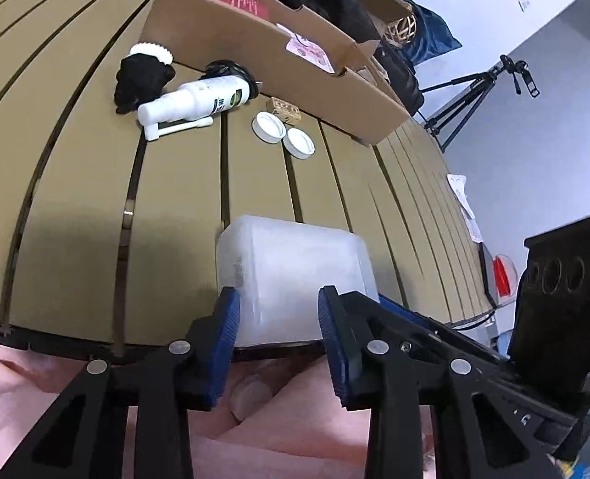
Prompt: Would you say point (x=435, y=404) sits under 4.5 centimeters away from the camera? Yes or no?
Response: no

Prompt: How far is point (x=72, y=260) from me, looking through this camera, in cm? Tell me briefly.
Response: Approximately 10.1 centimeters.

Prompt: Say how much deeper point (x=453, y=266) sits than point (x=130, y=118). (in cm) Tell me briefly.
Response: Around 23.9 centimeters deeper.

Prompt: Depth estimate for point (x=238, y=33), please. (in cm) Answer in a sentence.
Response: Point (x=238, y=33) sits about 18.3 centimeters away.

Prompt: Camera-to-point (x=154, y=173) range, in cm? Tell me briefly.
Response: Around 14.8 centimeters.

Prompt: Depth to point (x=129, y=270), please. (in cm) Answer in a sentence.
Response: It's roughly 11.9 centimeters from the lens.

Prompt: Estimate the real-world distance between point (x=72, y=260) and point (x=435, y=404). (in cm) Answer in a sentence.
Response: I get 15.4 centimeters.

Prompt: how far is point (x=130, y=118) from point (x=453, y=266) in real life
(in cm) Tell me briefly.
Response: About 44.4 centimeters, straight-line.

